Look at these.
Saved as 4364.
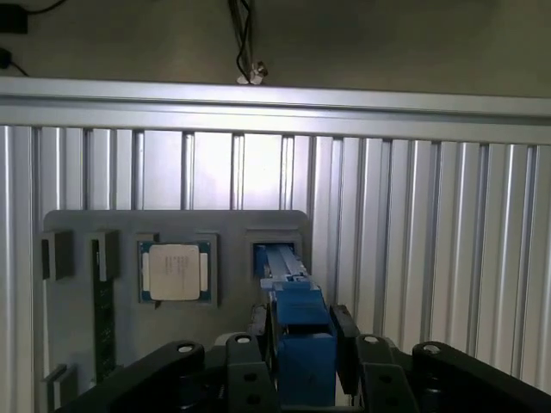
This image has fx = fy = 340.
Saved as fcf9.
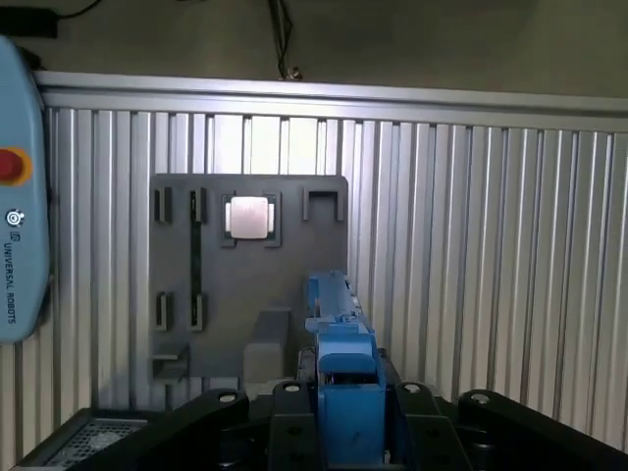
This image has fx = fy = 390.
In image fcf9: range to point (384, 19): 1.20 m.
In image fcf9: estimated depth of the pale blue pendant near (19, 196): 0.37 m.
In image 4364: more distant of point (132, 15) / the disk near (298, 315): Point (132, 15).
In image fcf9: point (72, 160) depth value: 0.40 m.
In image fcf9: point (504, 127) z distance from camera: 0.42 m.
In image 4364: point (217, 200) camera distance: 0.27 m.
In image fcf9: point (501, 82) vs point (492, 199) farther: Point (501, 82).
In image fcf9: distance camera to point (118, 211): 0.40 m.
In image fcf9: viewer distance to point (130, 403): 0.42 m.
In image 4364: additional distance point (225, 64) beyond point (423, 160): 0.79 m.
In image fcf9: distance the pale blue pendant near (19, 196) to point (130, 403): 0.24 m.
